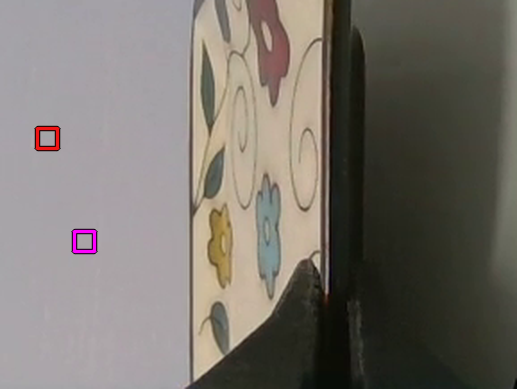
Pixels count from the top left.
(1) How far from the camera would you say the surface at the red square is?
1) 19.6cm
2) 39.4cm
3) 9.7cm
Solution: 2
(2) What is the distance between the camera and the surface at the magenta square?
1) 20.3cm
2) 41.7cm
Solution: 2
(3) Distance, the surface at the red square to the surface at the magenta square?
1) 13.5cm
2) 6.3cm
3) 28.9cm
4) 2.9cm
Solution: 2
